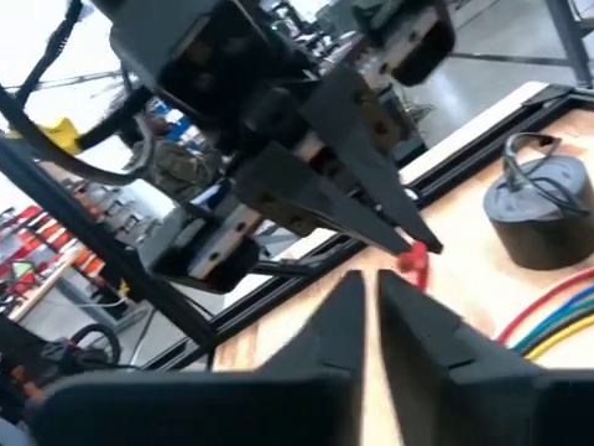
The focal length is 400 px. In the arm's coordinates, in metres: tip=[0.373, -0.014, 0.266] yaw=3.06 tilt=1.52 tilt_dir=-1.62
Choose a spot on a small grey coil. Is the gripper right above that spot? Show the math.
Small grey coil: pixel (545, 211)
Spot straight below the gripper: below the image
Error right in the image ≈ 0.111 m
Error up in the image ≈ 0.258 m
Image right, in the arm's axes = (cos(yaw), sin(yaw)) = (cos(3.06), sin(3.06)) = (-0.997, 0.082)
Image up, in the arm's axes = (-sin(yaw), cos(yaw)) = (-0.082, -0.997)
Move = error right × image right + error up × image up = 0.111 × (-0.997, 0.082) + 0.258 × (-0.082, -0.997) = (-0.132, -0.248) m
New position = tip + move = (0.373, -0.014) + (-0.132, -0.248) = (0.241, -0.262) m
Distance to move = √((-0.132)² + (-0.248)²) = 0.281 m
Lined up (within 0.02 m)? 0.281 ≥ 0.02, so no
